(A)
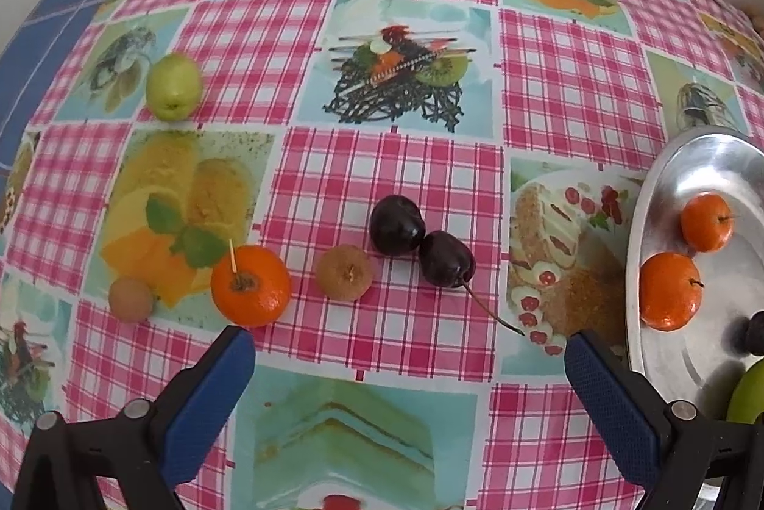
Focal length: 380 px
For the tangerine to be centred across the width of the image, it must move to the right.
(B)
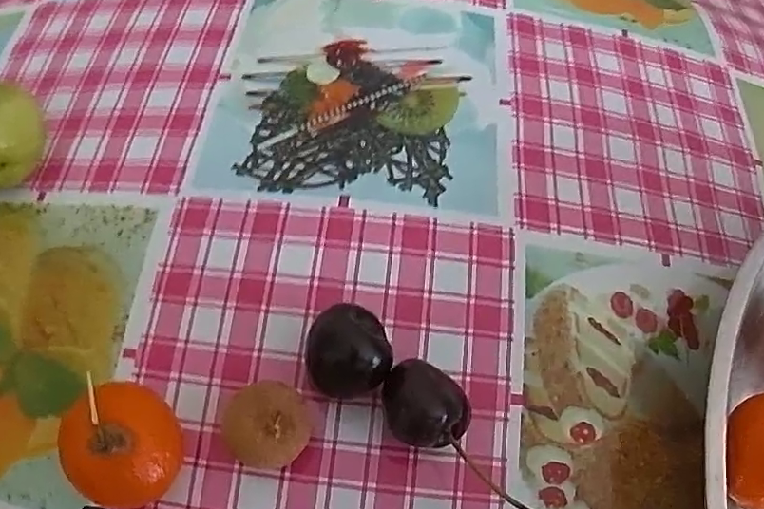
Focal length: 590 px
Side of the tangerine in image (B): left.
